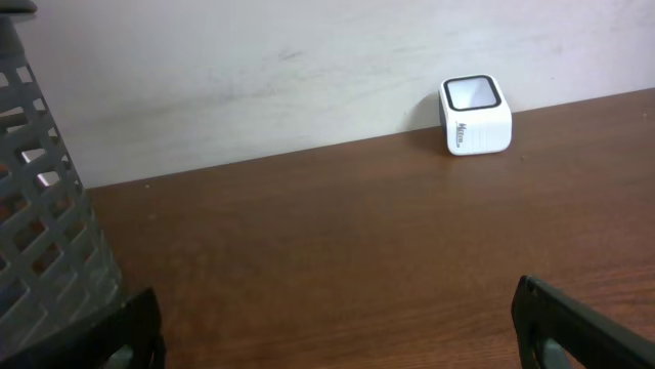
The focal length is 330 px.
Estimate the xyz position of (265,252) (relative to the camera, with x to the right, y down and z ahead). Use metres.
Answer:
(-0.075, 0.079, 0.394)

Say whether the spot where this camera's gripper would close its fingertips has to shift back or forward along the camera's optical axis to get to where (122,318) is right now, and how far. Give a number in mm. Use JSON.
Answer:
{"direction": "back", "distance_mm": 17}

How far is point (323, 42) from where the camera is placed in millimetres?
549

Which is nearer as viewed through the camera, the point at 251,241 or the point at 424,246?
the point at 424,246

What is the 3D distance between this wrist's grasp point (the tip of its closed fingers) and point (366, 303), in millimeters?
226

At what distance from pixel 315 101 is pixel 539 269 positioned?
430 mm

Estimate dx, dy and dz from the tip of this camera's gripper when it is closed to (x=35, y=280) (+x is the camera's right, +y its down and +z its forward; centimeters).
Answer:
(-19.8, 3.0, 12.7)

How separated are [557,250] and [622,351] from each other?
31.3 centimetres

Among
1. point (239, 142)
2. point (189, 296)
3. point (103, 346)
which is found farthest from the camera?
point (239, 142)

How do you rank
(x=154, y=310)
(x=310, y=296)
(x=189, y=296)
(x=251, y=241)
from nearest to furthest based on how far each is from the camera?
(x=154, y=310) < (x=310, y=296) < (x=189, y=296) < (x=251, y=241)

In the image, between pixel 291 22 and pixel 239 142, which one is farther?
pixel 239 142

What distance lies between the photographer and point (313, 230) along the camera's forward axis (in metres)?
0.416

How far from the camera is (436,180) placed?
46.3 centimetres

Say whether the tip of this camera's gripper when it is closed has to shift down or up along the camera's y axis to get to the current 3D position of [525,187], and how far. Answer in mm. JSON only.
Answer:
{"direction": "up", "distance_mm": 32}

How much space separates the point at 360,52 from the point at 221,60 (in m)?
0.235

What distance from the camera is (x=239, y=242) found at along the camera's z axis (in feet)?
1.380

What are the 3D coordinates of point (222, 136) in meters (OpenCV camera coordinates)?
(-0.199, -0.091, 0.623)

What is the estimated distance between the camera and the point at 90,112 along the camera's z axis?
0.592 m

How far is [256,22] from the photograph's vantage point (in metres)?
0.530

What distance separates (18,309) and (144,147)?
0.471 m

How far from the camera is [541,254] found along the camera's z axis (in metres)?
0.317

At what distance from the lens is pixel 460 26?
542mm

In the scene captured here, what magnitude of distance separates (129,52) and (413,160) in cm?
50.0

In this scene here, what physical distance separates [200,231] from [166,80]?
28.7 cm

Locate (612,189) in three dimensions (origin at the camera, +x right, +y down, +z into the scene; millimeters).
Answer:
(328, 4, 380)

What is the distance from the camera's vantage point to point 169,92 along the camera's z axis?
1.904 feet
